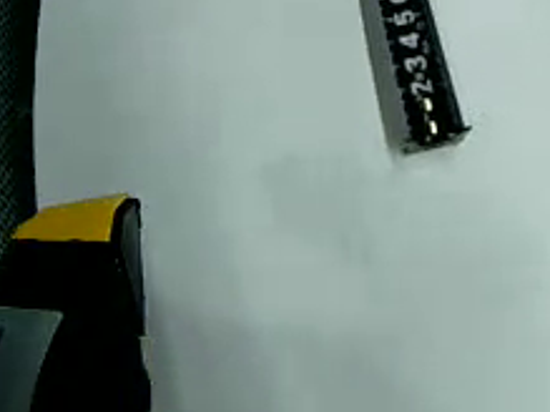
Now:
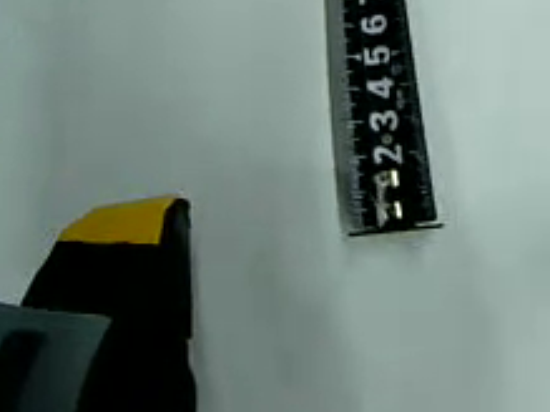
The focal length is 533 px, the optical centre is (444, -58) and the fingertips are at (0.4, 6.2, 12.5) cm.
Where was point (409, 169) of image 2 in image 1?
[439, 97]
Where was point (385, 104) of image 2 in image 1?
[415, 51]
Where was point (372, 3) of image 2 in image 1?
out of view
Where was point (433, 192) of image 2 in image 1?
[460, 112]
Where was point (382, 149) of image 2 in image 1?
[417, 84]
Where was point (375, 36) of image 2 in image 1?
[401, 4]
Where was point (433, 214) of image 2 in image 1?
[462, 127]
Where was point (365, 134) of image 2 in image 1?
[403, 75]
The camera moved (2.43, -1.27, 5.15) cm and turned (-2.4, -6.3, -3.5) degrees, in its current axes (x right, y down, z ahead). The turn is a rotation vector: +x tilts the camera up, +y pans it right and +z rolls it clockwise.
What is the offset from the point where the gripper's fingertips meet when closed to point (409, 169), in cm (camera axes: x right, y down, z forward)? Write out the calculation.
Match in image 1: (439, 97)
Lens distortion: too large to triangulate
Depth ~ 13.4 cm
Right of the camera ~ -1.0 cm
Down from the camera ~ 6.1 cm
Offset = (right, down, depth) - fingertips = (-1.0, 6.1, 13.4) - (0.4, 6.2, 12.5) = (-1.4, -0.1, 0.9) cm
Would closing now pinch that exact spot? maybe
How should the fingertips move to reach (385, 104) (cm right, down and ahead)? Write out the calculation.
Match in image 1: (415, 51)
Lens distortion: small
With the camera's turn undone = (415, 51) rotated by (2.4, 6.3, 3.5) degrees = (468, 28)
Parallax in x = 468 - 385 = 83 px
Pixels from centre = 468 - 444 = 24 px
Depth = (focal length * move right - pixels from centre * move ahead) / parallax = (533 * 2.43 - 24 * 5.15) / 83 = (1295.19 - 123.6) / 83 = 1171.59 / 83 = 14.1 cm
Right of the camera ~ -1.6 cm
Down from the camera ~ 4.5 cm
Offset = (right, down, depth) - fingertips = (-1.6, 4.5, 14.1) - (0.4, 6.2, 12.5) = (-2.0, -1.7, 1.6) cm
Would closing now pinch that exact spot? no
